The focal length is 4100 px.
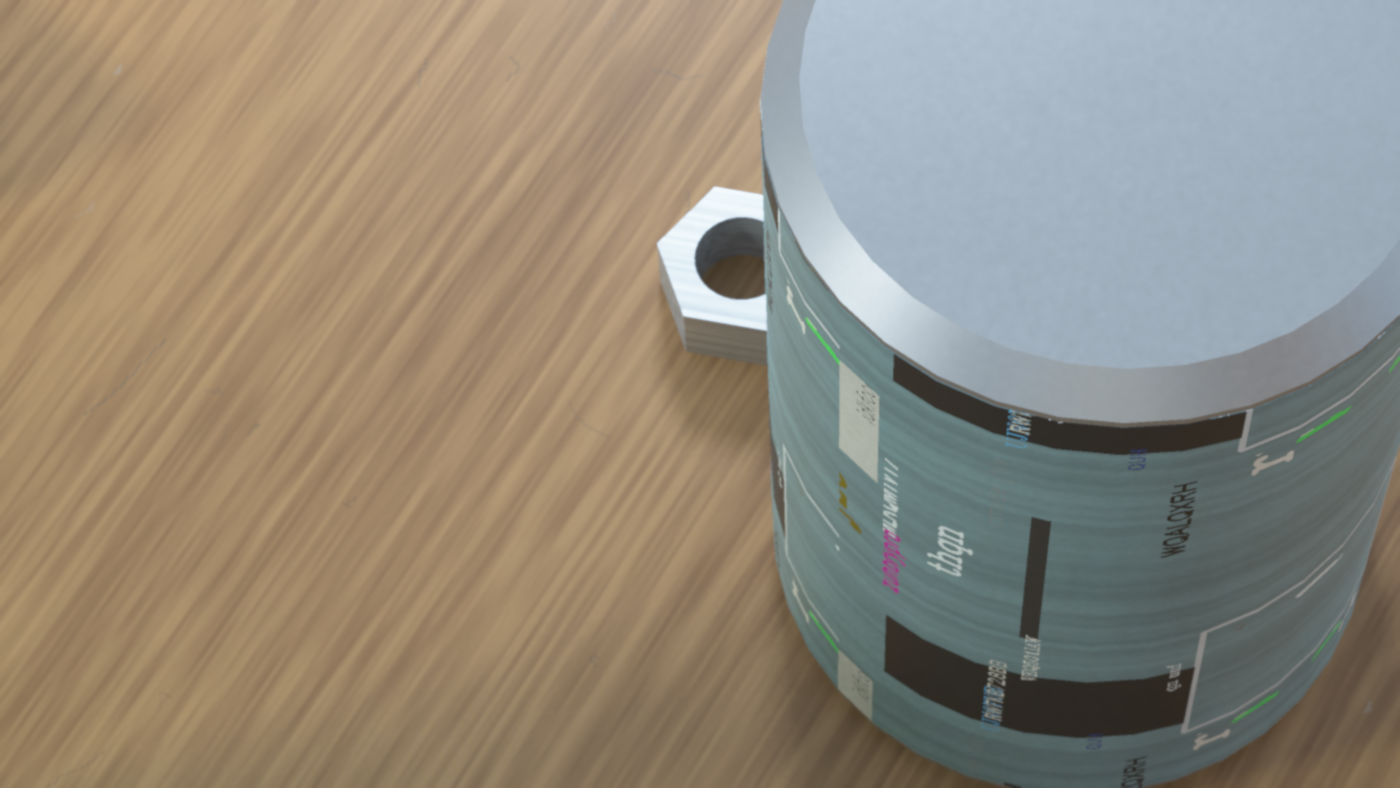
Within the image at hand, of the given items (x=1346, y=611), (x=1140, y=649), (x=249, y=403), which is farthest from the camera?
(x=249, y=403)

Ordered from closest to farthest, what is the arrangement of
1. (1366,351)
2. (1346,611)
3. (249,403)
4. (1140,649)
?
(1366,351)
(1140,649)
(1346,611)
(249,403)

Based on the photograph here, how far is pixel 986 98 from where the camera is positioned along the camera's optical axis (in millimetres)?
420

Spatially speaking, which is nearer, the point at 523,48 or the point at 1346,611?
the point at 1346,611

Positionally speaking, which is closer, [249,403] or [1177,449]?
[1177,449]

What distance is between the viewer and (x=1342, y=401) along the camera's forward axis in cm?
41.9

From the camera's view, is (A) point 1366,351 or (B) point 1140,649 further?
(B) point 1140,649

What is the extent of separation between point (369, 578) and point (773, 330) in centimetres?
8.8

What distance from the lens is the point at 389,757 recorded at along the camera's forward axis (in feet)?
1.663

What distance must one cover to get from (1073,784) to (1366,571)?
0.050 m

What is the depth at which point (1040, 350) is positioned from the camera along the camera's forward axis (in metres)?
0.406

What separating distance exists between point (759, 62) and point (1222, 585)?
0.433 ft

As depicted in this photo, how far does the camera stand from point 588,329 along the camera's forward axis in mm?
533

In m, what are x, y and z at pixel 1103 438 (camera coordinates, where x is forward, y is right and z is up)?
(0.410, 0.040, -0.004)

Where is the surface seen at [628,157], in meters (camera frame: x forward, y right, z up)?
(0.545, -0.010, 0.031)

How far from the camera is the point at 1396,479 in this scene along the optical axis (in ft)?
1.707

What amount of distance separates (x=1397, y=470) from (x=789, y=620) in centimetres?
8.0

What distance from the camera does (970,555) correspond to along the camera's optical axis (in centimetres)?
44.3

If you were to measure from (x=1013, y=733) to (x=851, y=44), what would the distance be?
99 millimetres

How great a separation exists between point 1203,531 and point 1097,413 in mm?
32

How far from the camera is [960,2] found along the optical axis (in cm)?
42.5

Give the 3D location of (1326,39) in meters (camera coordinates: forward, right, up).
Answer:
(0.422, 0.064, 0.036)

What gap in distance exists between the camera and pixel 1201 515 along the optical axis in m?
0.428
